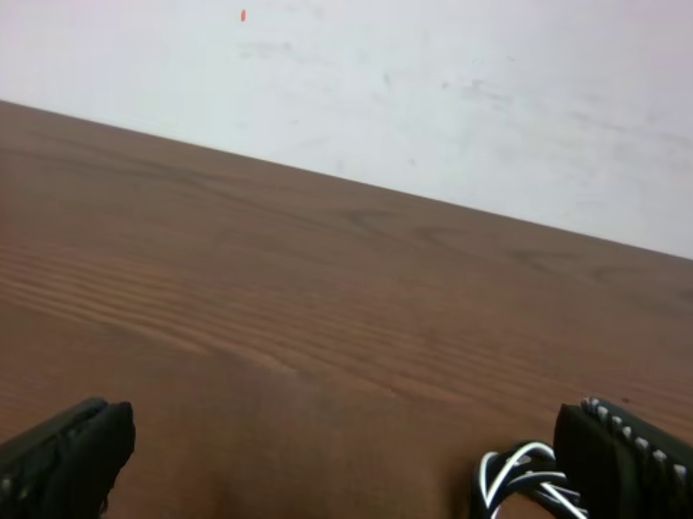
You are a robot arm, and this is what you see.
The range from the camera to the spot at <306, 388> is 31.2 cm.
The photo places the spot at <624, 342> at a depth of 42.6 cm.
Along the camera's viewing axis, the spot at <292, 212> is 51.1 cm out.
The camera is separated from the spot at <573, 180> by 56.7 cm.
